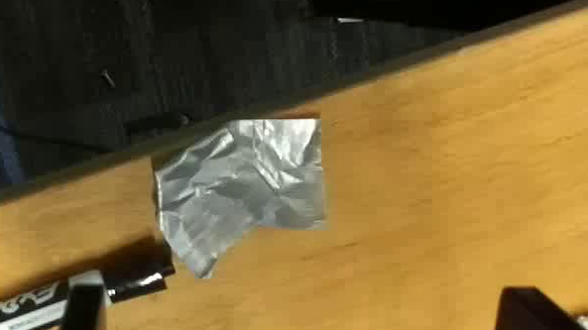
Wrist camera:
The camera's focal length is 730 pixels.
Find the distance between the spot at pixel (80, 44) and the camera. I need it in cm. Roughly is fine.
108 cm

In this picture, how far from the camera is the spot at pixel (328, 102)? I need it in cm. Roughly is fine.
30 cm

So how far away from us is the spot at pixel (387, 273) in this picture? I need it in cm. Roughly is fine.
33 cm

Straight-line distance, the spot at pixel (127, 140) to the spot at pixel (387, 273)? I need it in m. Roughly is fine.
0.87 m

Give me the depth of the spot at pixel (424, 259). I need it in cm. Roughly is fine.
33 cm

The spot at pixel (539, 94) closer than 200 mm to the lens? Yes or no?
No

